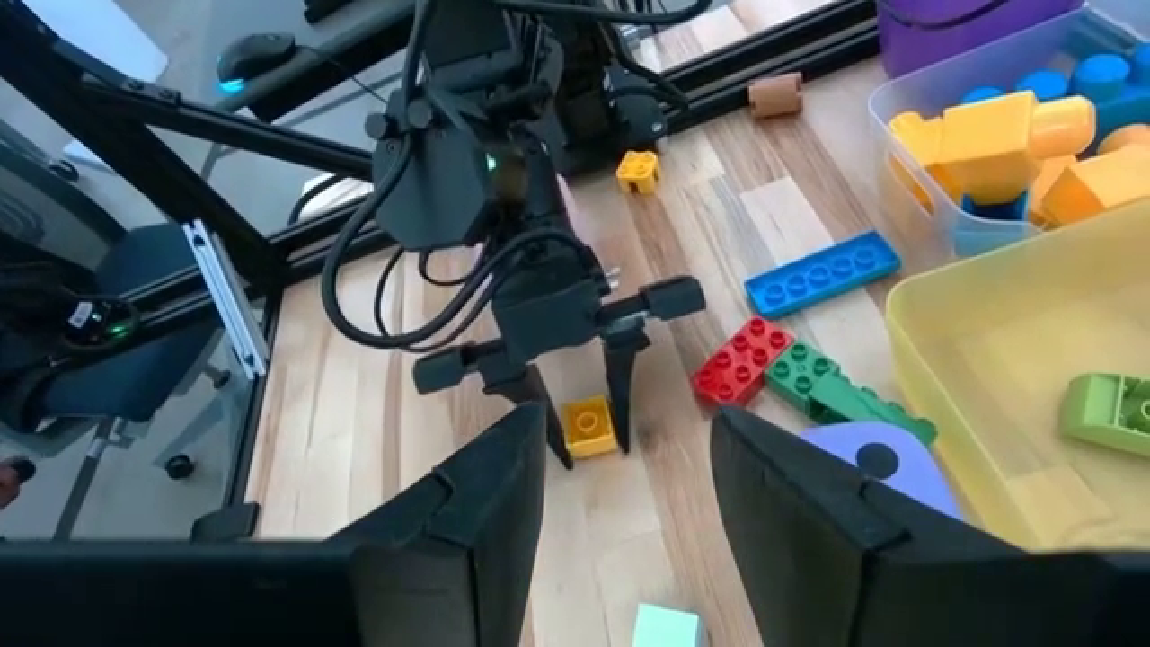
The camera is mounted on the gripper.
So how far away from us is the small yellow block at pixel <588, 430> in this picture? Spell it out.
Thirty-seven centimetres.

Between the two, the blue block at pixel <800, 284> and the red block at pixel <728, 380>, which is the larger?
The blue block.

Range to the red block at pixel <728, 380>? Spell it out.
Thirty-seven centimetres.

